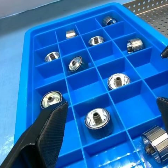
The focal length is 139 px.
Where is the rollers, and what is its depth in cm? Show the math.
Position in the image: (98, 120)
Endpoints: (88, 128), (110, 117)
Apparent size = √((110 − 88)² + (128 − 117)²) = 25 px
Real size ≈ 3.1 cm
Depth = focal length × real size ÷ apparent size = 139 × 3.1 ÷ 25 = 17.2 cm
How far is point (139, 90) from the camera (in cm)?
20.3
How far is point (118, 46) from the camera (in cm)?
27.0
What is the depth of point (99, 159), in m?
0.164
